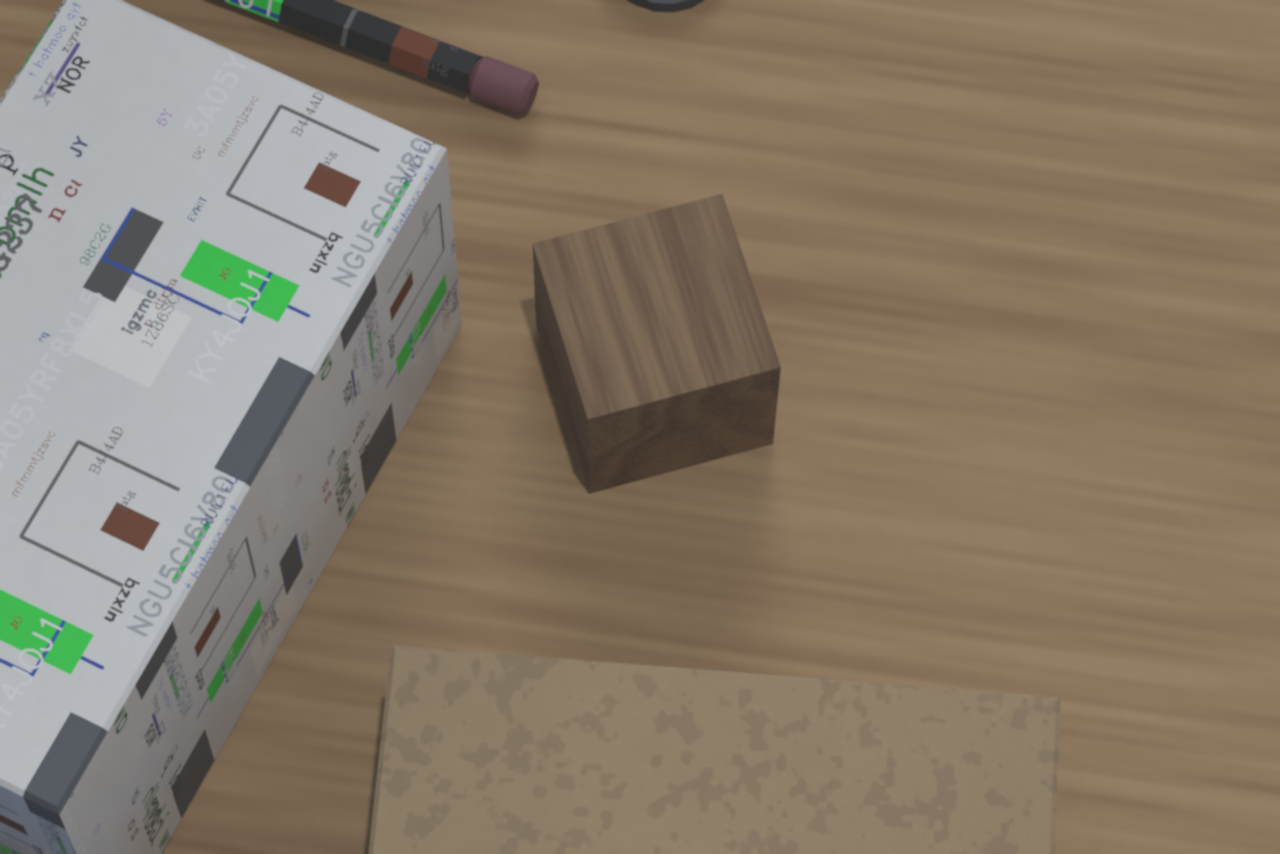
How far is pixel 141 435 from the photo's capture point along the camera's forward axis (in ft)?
1.966

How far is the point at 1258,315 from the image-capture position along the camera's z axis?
68.5 centimetres

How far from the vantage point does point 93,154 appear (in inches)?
24.32

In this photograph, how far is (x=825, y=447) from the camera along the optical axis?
67.5 centimetres

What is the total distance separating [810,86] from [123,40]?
13.7cm

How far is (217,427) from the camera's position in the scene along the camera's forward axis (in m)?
0.600

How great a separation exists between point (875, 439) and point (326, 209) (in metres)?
0.115

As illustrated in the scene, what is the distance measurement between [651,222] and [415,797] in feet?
0.354

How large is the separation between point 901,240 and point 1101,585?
73mm

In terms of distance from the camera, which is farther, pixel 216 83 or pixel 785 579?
pixel 785 579

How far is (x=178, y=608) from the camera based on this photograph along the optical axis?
0.589m

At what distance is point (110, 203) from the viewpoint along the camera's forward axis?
614mm

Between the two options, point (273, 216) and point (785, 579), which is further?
point (785, 579)

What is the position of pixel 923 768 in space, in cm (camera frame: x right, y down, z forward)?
(4.5, 5.4, 61.6)

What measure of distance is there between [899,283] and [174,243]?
141 mm

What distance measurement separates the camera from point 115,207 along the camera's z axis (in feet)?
2.015

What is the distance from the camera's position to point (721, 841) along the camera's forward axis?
612 millimetres

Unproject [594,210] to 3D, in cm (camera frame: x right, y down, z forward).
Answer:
(-0.8, -3.8, 69.2)

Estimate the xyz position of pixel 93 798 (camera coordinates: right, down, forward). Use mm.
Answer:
(-83, 56, 590)

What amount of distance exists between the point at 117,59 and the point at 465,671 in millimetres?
113
